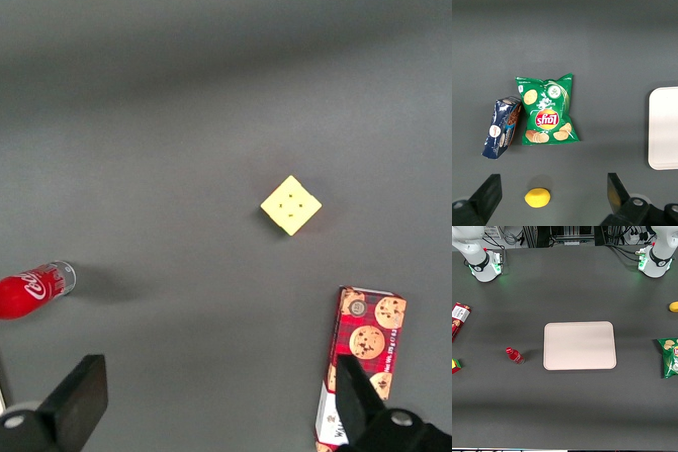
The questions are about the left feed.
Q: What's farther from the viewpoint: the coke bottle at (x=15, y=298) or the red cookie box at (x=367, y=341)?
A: the red cookie box
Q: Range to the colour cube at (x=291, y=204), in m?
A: 0.500 m
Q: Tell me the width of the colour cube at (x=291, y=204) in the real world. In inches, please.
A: 2.3 in
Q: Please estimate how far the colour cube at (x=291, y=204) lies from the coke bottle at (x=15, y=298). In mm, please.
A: 349 mm
